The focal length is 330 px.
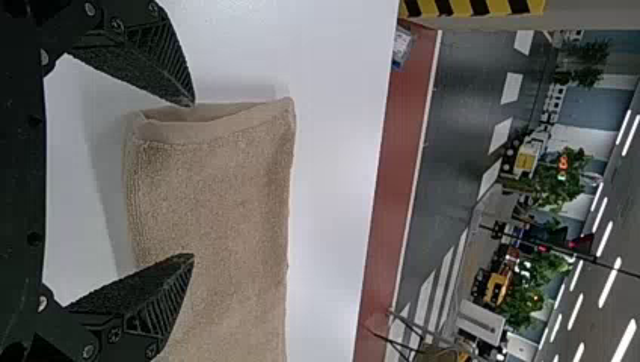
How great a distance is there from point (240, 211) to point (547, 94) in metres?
16.237

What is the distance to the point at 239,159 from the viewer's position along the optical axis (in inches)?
11.44

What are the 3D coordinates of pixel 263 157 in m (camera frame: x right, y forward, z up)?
(-0.054, 0.313, 0.021)

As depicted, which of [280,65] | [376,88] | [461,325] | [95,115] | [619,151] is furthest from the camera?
[619,151]

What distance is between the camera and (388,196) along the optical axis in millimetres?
2806

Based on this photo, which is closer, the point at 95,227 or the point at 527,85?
the point at 95,227

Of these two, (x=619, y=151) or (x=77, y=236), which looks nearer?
(x=77, y=236)

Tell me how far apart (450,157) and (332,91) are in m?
4.092

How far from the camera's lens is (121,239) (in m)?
0.243

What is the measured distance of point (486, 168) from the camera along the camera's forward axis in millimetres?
6561

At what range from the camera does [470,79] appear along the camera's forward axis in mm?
3962

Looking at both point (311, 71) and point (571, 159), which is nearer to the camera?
point (311, 71)

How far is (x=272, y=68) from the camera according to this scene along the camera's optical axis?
30.7cm

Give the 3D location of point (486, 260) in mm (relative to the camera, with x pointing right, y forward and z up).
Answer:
(4880, 9520, -2363)

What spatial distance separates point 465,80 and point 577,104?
12.651 m

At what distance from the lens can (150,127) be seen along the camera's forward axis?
0.727 feet

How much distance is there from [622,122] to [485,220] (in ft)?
30.914

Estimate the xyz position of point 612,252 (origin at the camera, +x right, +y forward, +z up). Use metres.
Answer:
(6.943, 7.697, -1.739)

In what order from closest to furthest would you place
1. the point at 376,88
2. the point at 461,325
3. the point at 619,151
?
the point at 376,88, the point at 461,325, the point at 619,151

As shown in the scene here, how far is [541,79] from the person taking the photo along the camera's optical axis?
10213 millimetres

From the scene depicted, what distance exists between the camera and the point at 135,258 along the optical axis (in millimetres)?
248

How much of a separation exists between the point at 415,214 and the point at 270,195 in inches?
135.79

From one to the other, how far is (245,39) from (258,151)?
9.7 cm
